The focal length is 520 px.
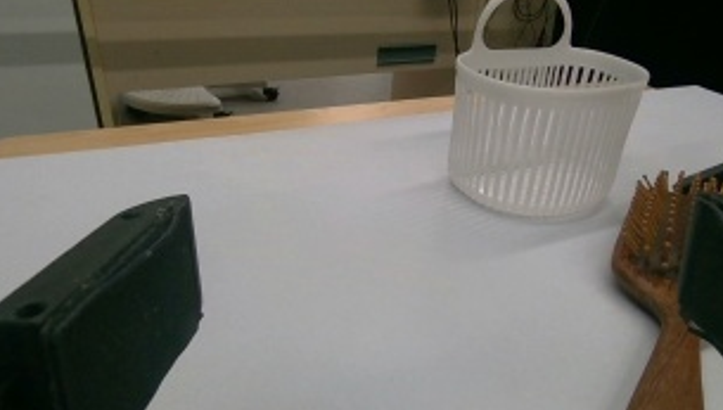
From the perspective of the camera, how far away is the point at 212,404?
21.5cm

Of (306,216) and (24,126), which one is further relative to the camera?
(24,126)

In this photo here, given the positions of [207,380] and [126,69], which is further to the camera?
[126,69]

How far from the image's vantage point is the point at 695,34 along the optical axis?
108.8 cm

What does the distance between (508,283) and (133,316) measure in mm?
246

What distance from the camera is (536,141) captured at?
0.312m

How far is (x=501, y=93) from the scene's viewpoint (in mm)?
307

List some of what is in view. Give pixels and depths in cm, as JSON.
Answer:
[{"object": "basket", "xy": [546, 129], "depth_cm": 30.9}, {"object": "brush", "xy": [655, 290], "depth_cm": 27.0}]

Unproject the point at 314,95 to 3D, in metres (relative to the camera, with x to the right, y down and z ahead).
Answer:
(-0.204, -0.477, 2.238)

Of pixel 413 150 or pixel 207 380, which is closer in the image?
pixel 207 380

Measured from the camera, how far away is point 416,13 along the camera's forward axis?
156.1cm

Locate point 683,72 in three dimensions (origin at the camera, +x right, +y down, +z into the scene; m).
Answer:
(0.744, -0.306, 1.135)

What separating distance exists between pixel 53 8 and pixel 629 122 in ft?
4.195

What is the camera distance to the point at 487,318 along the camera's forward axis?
0.263m

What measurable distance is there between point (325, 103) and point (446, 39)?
71.0 cm

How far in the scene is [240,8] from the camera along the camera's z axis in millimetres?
1361

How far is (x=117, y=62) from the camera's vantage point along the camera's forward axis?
1322 mm

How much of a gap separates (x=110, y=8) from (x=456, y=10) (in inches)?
38.98
